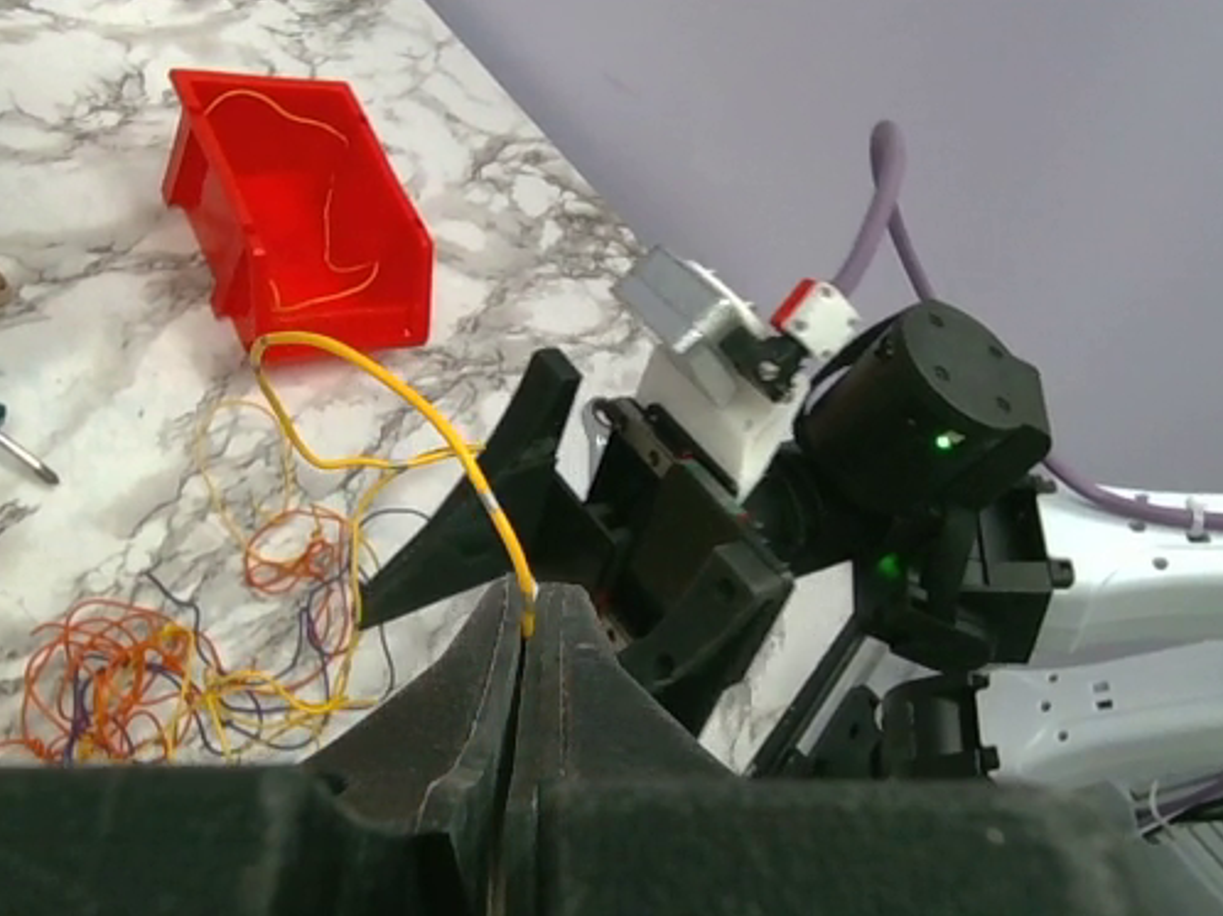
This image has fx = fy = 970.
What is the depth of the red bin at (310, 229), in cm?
63.4
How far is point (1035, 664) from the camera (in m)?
0.41
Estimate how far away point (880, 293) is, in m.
0.78
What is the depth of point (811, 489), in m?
0.37
